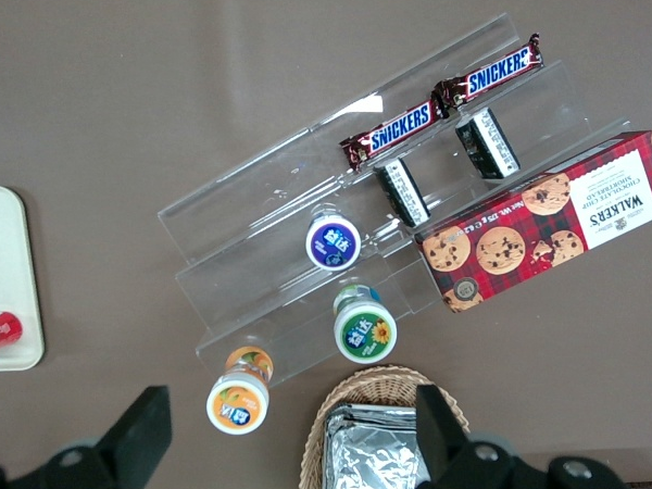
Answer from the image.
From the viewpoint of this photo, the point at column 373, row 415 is 57.1cm away.
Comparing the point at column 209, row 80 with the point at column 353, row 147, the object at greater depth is the point at column 209, row 80.
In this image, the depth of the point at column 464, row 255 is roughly 42.0cm.
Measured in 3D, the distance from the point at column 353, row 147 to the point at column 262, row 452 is 46.1cm.
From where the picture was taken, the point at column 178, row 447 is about 63.5cm away.
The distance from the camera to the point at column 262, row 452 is 63.5cm.
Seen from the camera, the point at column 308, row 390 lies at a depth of 62.2cm.
